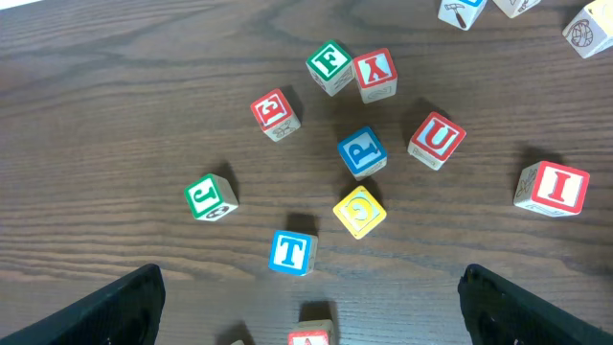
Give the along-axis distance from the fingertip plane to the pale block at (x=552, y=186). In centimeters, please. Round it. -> 11 centimeters
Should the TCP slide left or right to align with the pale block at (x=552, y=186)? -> Right
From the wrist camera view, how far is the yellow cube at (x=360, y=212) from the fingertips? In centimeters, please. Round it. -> 14 centimeters
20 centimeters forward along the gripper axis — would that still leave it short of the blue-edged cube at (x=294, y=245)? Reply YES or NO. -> NO
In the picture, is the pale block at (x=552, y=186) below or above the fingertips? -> Above
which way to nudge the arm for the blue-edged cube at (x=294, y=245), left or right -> Left
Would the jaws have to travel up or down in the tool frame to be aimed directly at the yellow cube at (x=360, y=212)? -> Down
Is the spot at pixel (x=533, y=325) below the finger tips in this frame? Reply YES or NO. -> YES
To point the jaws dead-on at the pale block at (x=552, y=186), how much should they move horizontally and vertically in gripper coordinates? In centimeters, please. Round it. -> 17 centimeters right, then 3 centimeters down
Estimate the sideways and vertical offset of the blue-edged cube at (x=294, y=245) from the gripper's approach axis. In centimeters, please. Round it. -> 1 centimeter left, 8 centimeters down
